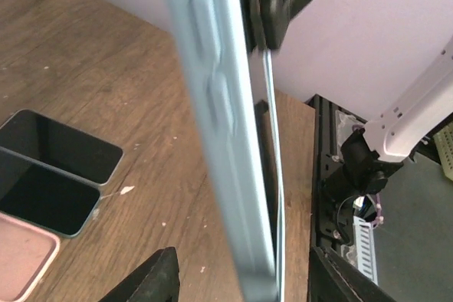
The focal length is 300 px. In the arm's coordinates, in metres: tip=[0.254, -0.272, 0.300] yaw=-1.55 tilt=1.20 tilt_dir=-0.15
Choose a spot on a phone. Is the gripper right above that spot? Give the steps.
Phone: at (37, 195)
Going straight down, the gripper lands at: (244, 265)
Gap right in the image ≈ -0.146 m
Gap up in the image ≈ 0.162 m
Image right, in the arm's axes = (cos(yaw), sin(yaw)) = (cos(-1.55), sin(-1.55)) = (0.021, -1.000)
Image up, in the arm's axes = (-sin(yaw), cos(yaw)) = (1.000, 0.021)
Move = gap right * image right + gap up * image up = -0.146 * (0.021, -1.000) + 0.162 * (1.000, 0.021) = (0.159, 0.149) m
Goal = tip + move = (0.254, -0.272) + (0.159, 0.149) = (0.413, -0.123) m
Distance to move = sqrt(0.159^2 + 0.149^2) = 0.218 m
Lined up (within 0.02 m)? 0.218 >= 0.02, so no
